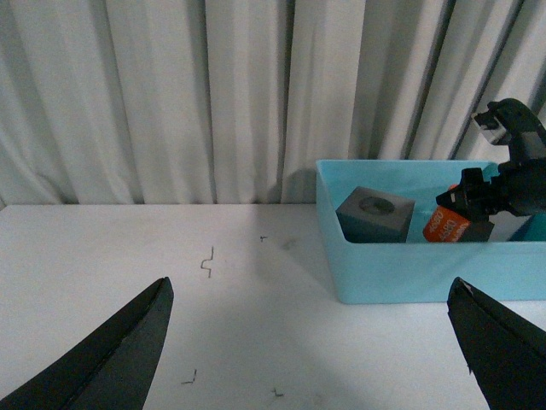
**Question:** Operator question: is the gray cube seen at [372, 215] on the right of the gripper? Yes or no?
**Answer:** Yes

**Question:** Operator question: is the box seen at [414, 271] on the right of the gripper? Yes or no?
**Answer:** Yes

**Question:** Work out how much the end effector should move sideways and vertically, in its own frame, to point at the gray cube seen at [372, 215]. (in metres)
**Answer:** Right: 0.126 metres, down: 0.167 metres

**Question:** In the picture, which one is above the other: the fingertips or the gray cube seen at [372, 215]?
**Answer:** The gray cube seen at [372, 215]

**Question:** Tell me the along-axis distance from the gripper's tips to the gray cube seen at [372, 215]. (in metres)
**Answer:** 0.316 metres

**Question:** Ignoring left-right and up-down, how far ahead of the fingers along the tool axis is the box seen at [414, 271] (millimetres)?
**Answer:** 234 millimetres

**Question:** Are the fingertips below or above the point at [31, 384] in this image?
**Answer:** Above

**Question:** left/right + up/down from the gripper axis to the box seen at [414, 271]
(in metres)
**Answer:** Right: 0.159 metres, down: 0.194 metres

